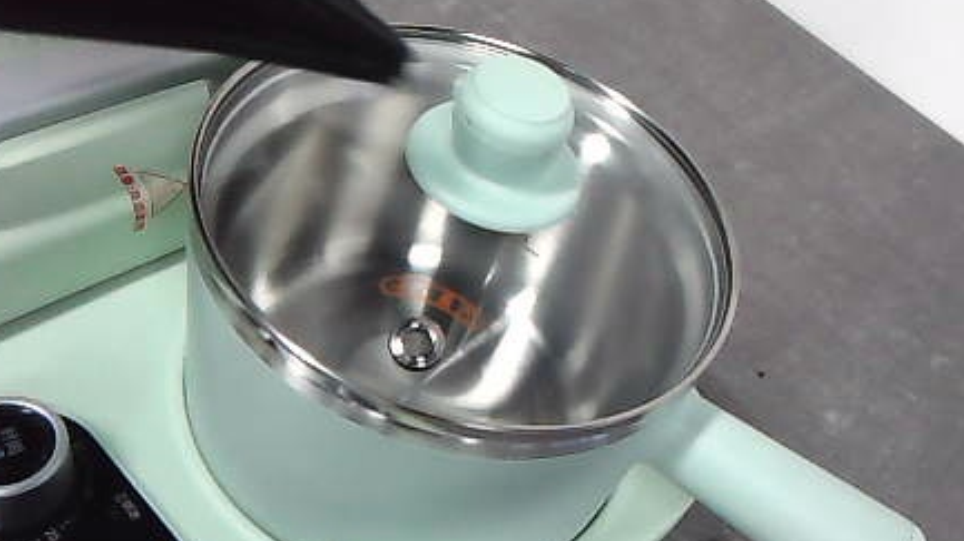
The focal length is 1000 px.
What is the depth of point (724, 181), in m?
0.579
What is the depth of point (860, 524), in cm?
28.6
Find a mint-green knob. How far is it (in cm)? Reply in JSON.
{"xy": [490, 154], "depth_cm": 26.0}
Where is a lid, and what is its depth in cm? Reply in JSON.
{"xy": [352, 199], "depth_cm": 30.2}
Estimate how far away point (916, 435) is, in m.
0.493
